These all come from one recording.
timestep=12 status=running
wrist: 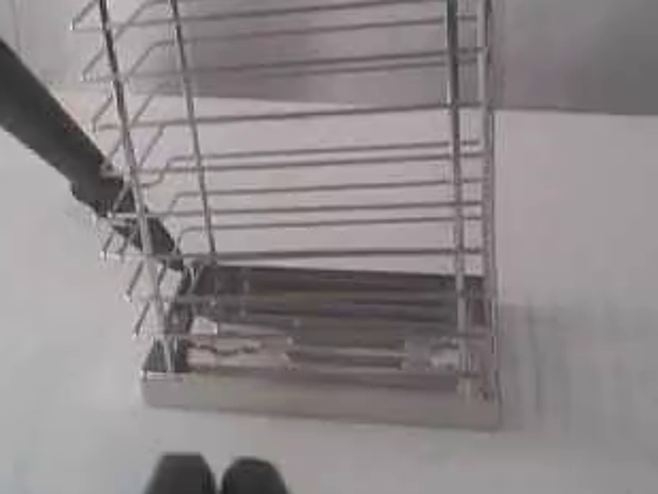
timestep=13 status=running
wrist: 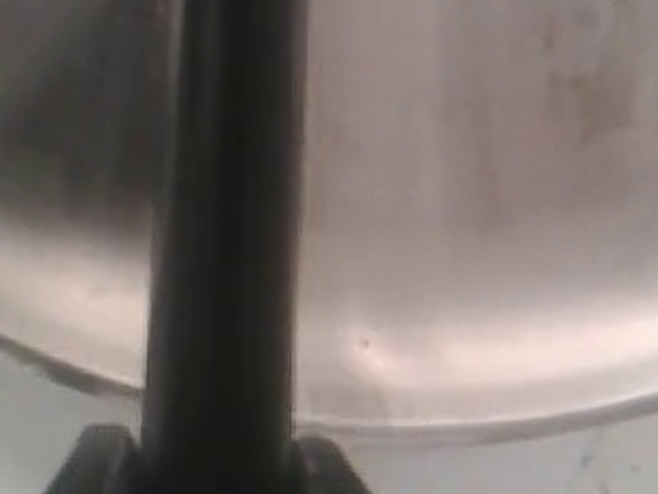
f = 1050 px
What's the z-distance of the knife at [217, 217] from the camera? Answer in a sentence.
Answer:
The z-distance from the camera to the knife at [217, 217] is 112 mm.
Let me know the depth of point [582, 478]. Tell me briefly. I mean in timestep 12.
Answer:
The distance between the lens and point [582, 478] is 393 mm.
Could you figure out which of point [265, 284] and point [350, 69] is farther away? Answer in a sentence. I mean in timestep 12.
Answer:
Of point [265, 284] and point [350, 69], the more remote from the camera is point [350, 69].
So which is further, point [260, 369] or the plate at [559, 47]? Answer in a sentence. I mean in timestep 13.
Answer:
As for point [260, 369] and the plate at [559, 47], the farther away is the plate at [559, 47].
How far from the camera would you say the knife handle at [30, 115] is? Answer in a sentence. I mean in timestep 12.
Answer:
The distance between the lens and the knife handle at [30, 115] is 368 mm.
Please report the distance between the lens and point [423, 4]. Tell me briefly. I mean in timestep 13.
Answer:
Measured from the camera, point [423, 4] is 144 mm away.
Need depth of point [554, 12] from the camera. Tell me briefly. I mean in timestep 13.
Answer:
The camera is separated from point [554, 12] by 148 mm.
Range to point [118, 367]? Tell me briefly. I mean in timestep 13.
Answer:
The depth at point [118, 367] is 138 mm.
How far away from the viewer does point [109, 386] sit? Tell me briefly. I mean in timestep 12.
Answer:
Point [109, 386] sits 455 mm from the camera.
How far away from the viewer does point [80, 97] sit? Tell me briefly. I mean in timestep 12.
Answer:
Point [80, 97] lies at roughly 800 mm from the camera.
